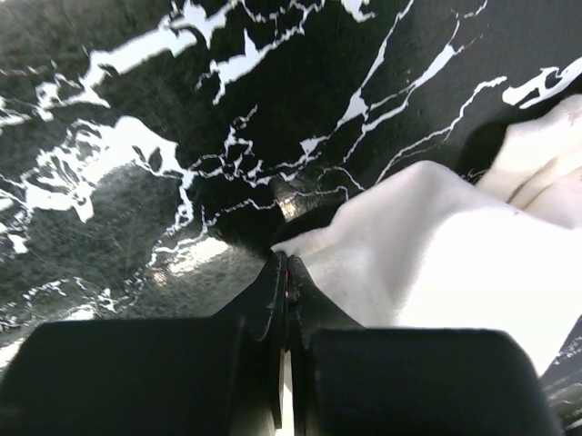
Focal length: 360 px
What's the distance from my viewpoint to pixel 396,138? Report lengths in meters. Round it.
Around 0.13 m.
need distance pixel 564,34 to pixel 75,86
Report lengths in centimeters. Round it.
Around 16 cm.
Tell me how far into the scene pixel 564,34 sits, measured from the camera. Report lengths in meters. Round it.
Around 0.13 m.
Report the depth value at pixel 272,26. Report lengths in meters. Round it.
Around 0.10 m.
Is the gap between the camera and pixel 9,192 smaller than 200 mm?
Yes.
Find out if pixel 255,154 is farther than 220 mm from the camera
No.
